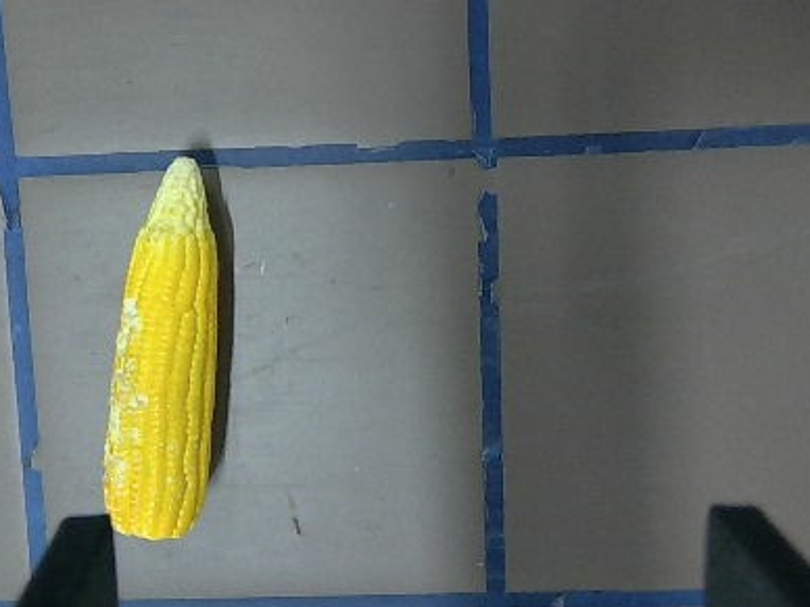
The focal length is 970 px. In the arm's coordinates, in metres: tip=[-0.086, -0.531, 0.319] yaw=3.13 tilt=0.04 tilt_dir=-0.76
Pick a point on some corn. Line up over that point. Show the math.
Corn: pixel (161, 403)
Going straight down, the gripper lands at: (378, 248)
Offset right in the image ≈ -0.102 m
Offset up in the image ≈ -0.066 m
Image right, in the arm's axes = (cos(yaw), sin(yaw)) = (cos(3.13), sin(3.13)) = (-1.000, 0.012)
Image up, in the arm's axes = (-sin(yaw), cos(yaw)) = (-0.012, -1.000)
Move = offset right × image right + offset up × image up = -0.102 × (-1.000, 0.012) + (-0.066) × (-0.012, -1.000) = (0.103, 0.065) m
Goal = tip + move = (-0.086, -0.531) + (0.103, 0.065) = (0.017, -0.466) m
Distance to move = √(0.103² + 0.065²) = 0.122 m
Lined up before moving (within 0.02 m)? 0.122 ≥ 0.02, so no
